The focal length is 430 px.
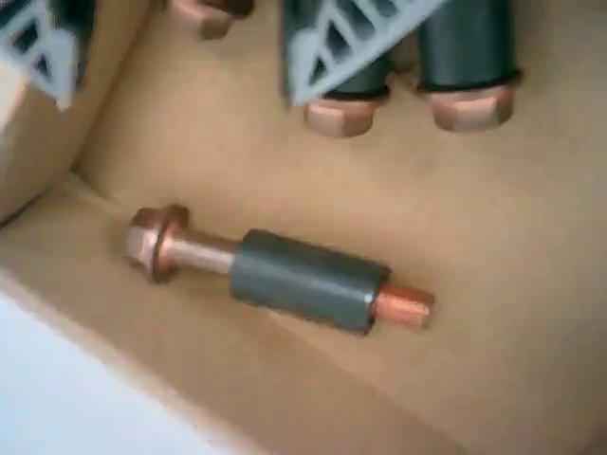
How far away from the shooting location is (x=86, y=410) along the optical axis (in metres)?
0.169

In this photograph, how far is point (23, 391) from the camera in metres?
0.167

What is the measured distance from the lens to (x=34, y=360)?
0.173 metres

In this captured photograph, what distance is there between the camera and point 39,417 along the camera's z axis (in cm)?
16.4

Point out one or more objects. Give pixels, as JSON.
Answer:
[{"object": "copper hex-head bolt", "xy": [166, 248]}, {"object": "dark grey sleeve", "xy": [303, 281]}, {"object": "brown cardboard box", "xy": [494, 246]}]
